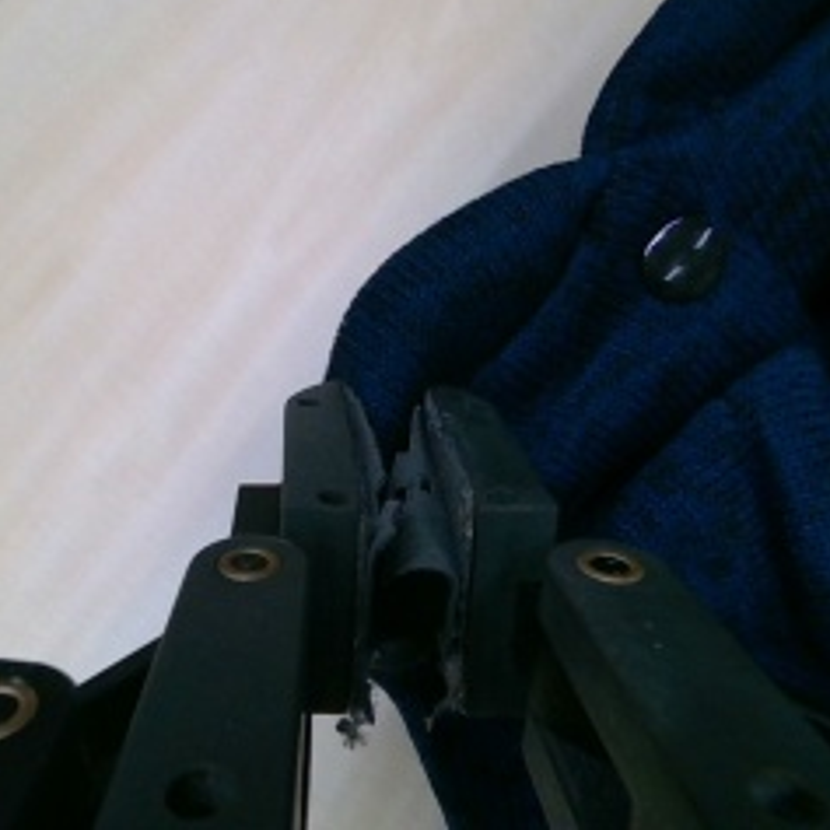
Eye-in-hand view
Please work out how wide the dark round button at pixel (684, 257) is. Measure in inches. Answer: 0.4 inches.
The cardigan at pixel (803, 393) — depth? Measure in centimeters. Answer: 10.0 centimeters.
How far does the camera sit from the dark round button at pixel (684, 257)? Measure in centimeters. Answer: 10.4 centimeters.
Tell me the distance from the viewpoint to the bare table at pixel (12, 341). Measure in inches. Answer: 9.2 inches.
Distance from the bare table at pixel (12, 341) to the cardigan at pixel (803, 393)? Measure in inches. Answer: 8.2 inches.
